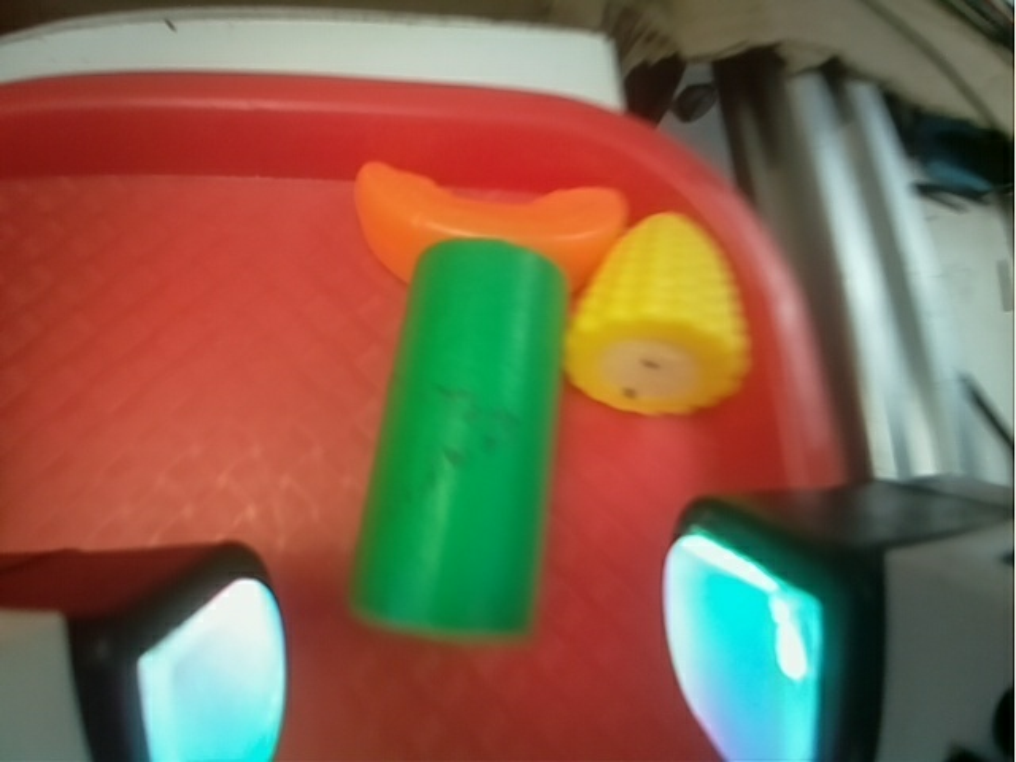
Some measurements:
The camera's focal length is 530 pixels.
Input: Measure longest side of the cylinder.
[1] 6.7cm [2] 3.3cm
Output: [1] 6.7cm
Input: How much is the width of the corn?
[1] 3.2cm [2] 2.1cm
Output: [1] 3.2cm
Input: What is the Euclidean distance between the corn at (662, 315) and the cylinder at (464, 437)?
[1] 4.0cm [2] 2.6cm
Output: [1] 4.0cm
Input: the cylinder, width
[1] 11.3cm [2] 1.4cm [3] 2.8cm [4] 5.7cm
Output: [3] 2.8cm
Input: Need depth of the corn from the camera.
[1] 4.9cm [2] 9.0cm
Output: [2] 9.0cm
